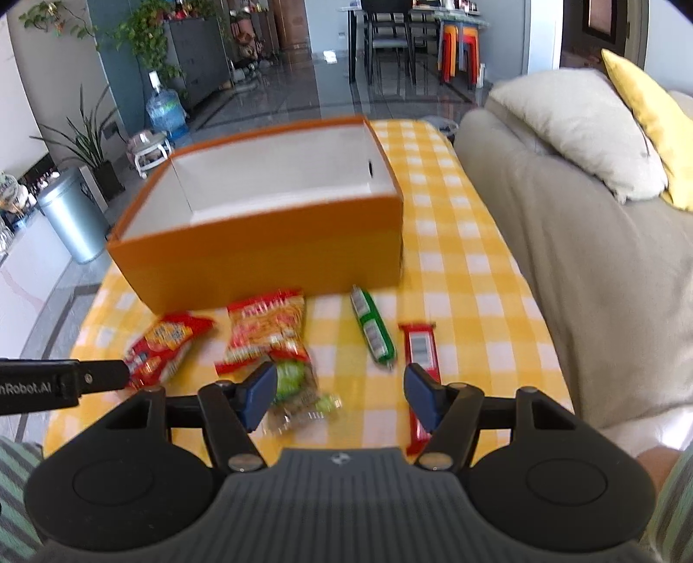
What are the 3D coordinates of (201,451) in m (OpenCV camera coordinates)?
(-0.124, 0.140, 0.242)

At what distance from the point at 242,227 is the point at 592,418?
46.8cm

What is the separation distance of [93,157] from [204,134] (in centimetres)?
84.0

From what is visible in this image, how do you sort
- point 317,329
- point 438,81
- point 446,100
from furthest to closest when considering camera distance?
point 438,81 > point 446,100 > point 317,329

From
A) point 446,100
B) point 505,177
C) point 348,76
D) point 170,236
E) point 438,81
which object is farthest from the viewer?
point 348,76

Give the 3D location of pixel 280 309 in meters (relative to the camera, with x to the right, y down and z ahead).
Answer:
(-0.058, 0.017, 0.302)

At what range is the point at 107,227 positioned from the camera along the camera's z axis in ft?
3.968

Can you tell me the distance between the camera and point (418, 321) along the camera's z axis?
1.012ft

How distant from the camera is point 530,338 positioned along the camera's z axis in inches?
11.03

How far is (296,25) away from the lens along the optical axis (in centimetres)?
412.2

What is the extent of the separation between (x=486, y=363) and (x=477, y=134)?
0.692 m

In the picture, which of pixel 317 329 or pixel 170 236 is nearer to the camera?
pixel 170 236

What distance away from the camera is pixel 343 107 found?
2011mm

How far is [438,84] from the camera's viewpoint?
2.326 m

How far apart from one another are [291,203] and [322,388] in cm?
29.1

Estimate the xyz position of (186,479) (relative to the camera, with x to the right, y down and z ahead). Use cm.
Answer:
(-2.9, 3.5, 4.8)

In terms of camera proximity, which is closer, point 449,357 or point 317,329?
point 449,357

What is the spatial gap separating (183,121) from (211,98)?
1.122 m

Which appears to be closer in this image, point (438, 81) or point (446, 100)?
point (446, 100)

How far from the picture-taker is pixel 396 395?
26.3cm

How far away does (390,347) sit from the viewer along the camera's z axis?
0.272 m

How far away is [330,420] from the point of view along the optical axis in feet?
0.836

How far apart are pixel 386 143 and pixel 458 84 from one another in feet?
8.150
